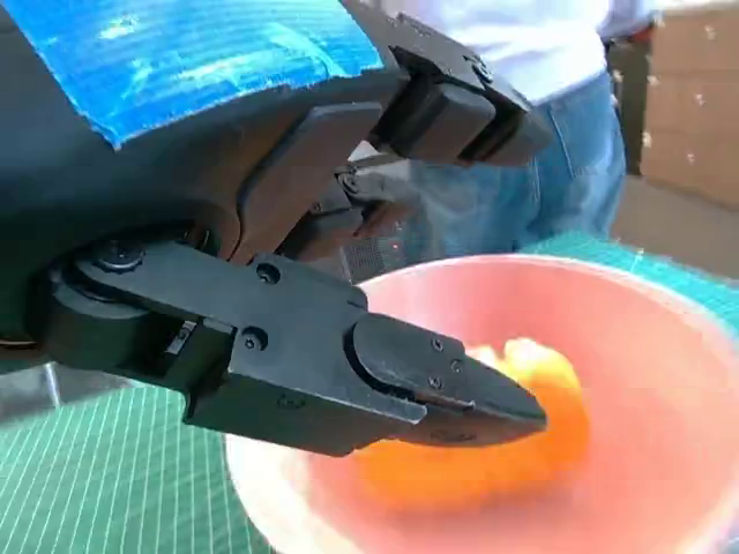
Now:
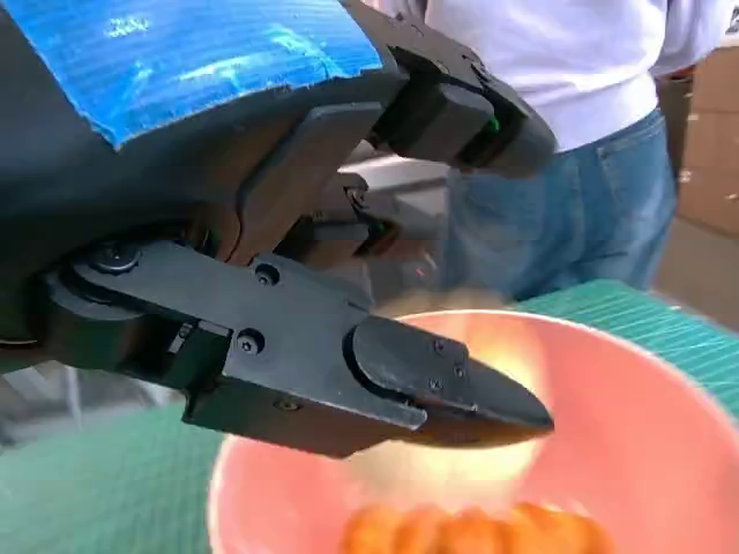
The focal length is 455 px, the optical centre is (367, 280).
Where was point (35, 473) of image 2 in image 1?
[16, 458]
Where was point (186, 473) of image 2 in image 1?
[174, 444]
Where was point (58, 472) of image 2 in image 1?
[41, 455]
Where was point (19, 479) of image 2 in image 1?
out of view
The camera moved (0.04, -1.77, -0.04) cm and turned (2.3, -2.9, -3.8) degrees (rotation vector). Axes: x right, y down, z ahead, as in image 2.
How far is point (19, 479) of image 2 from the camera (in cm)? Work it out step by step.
In image 1: out of view, so can't triangulate
Depth ≈ 32.9 cm
